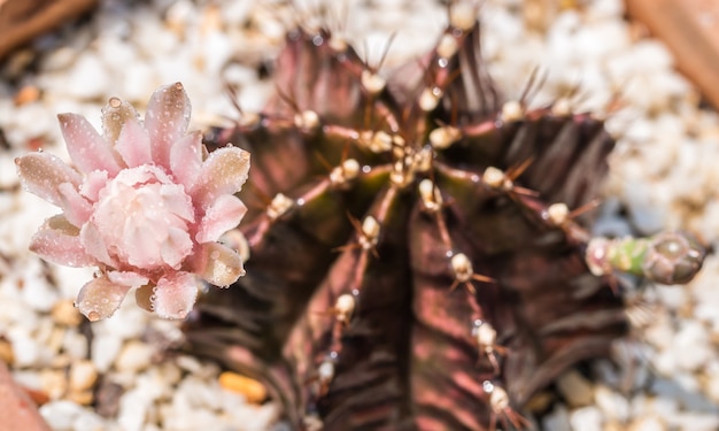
- the small stone at pixel (244,386) major axis length (mm): 11
- the flower petal at pixel (167,121) span across (mm): 7
- the flower center at pixel (145,220) width estimate (mm): 16
- the pink cactus flower at pixel (139,207) span across (mm): 31
